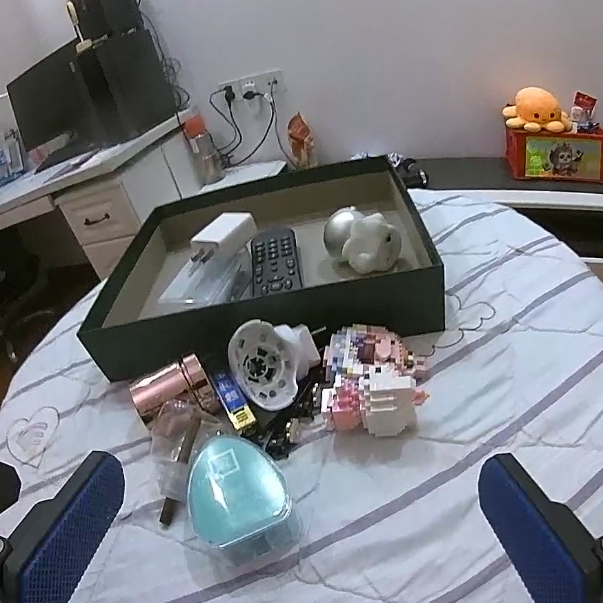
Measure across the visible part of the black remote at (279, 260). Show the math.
True size ≈ 4.6 cm
Opposite edges: (251, 264), (299, 258)
Apparent size = √((299 - 251)² + (264 - 258)²) = 48 px
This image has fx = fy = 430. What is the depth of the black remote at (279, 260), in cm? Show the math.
Distance = focal length · true size / apparent size = 430 · 4.6 / 48 = 41.2 cm
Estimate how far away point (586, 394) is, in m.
0.219
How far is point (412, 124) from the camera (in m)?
1.288
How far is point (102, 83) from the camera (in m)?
1.086
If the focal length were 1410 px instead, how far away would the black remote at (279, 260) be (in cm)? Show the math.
Distance = focal length · true size / apparent size = 1410 · 4.6 / 48 = 135.1 cm
